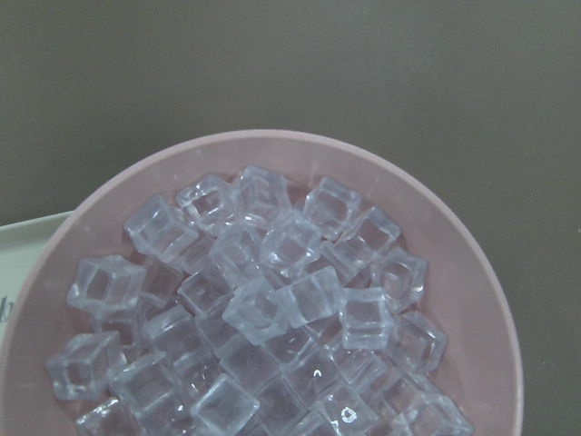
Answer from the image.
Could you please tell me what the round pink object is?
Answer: A bowl
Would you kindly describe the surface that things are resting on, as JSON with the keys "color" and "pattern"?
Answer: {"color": "grey-brown", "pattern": "plain"}
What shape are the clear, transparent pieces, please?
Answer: Roughly cube-shaped
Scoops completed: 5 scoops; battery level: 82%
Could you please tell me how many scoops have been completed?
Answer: 5 scoops
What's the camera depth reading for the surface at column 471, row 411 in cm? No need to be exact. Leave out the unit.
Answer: 19
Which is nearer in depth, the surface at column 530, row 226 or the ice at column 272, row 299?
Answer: ice at column 272, row 299
